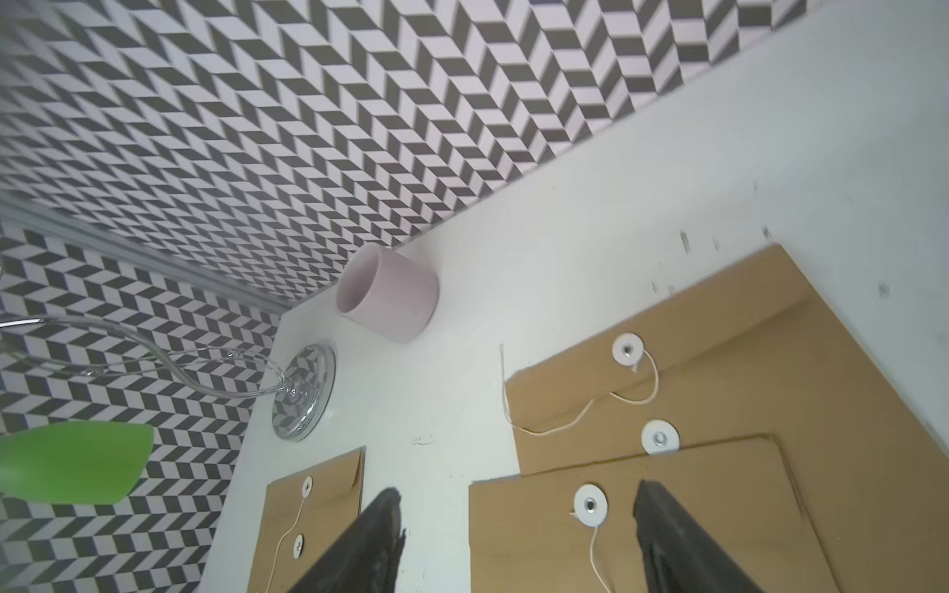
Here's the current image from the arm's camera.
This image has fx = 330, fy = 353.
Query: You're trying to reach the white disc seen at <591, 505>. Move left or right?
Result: I'd say right.
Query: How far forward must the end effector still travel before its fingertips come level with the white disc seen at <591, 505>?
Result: About 9.1 centimeters.
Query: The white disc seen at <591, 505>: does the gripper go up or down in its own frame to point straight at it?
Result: It's down.
